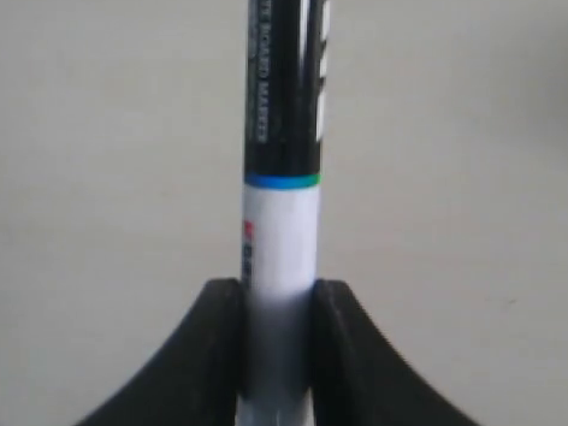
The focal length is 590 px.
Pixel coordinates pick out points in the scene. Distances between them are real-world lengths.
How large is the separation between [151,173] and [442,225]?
179 millimetres

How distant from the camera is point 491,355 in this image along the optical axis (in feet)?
0.968

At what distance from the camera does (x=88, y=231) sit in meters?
0.396

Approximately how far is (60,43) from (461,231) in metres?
0.280

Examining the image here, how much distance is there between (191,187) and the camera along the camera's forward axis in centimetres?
35.6

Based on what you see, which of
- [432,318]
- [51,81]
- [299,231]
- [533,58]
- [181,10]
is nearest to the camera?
[299,231]

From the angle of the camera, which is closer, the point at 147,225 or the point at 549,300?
the point at 549,300

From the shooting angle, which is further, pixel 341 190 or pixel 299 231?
pixel 341 190

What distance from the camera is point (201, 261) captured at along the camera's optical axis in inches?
14.20

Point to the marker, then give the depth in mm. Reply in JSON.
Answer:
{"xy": [285, 123], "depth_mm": 99}

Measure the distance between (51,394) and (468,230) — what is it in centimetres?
31.3

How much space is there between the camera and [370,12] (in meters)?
0.298

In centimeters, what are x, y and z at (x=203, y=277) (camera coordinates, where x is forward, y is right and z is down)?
(36.1, -4.8, 3.9)

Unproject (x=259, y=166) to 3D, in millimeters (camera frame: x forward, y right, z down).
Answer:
(103, -4, -8)

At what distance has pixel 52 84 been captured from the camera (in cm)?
39.3

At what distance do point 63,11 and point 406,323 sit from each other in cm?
28.9

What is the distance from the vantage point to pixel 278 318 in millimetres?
108

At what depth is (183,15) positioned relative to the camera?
344 millimetres
